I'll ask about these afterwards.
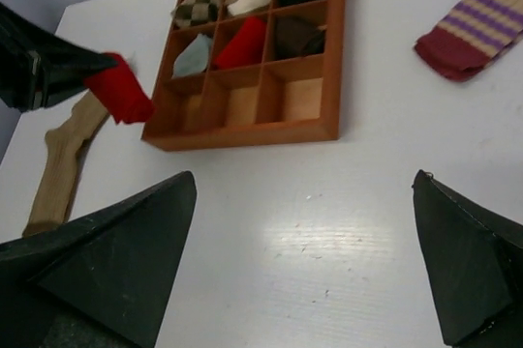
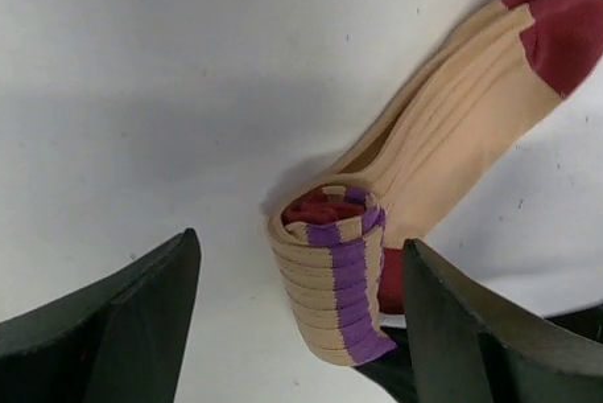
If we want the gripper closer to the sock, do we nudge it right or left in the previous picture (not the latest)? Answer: left
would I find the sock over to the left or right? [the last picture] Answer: right
